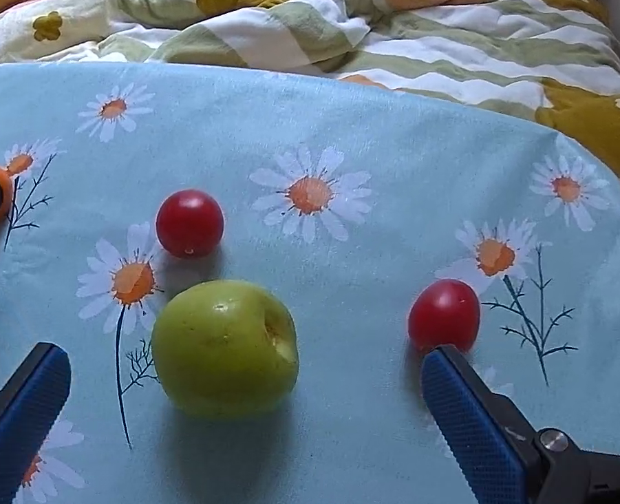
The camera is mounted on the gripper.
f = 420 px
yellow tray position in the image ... not in frame
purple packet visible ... no
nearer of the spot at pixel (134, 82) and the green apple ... the green apple
